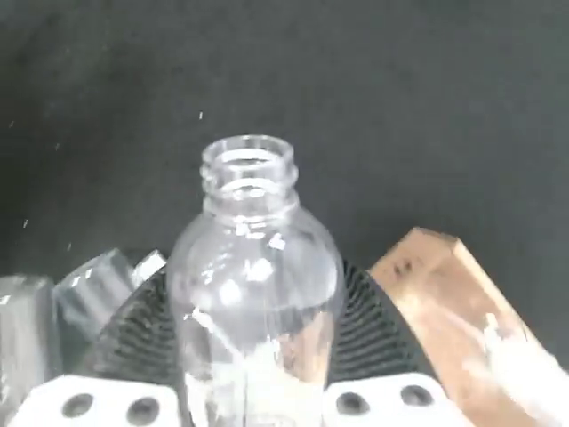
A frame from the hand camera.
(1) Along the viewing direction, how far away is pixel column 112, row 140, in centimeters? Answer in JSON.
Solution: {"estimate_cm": 24.8}
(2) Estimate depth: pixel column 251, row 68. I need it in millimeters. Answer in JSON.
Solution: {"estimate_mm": 254}
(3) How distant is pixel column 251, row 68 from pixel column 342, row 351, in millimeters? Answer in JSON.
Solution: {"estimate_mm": 205}
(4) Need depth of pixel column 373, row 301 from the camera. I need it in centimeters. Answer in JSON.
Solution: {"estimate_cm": 10.4}
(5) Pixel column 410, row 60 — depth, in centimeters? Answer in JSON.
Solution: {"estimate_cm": 26.9}
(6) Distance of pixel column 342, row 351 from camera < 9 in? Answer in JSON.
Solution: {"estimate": true}
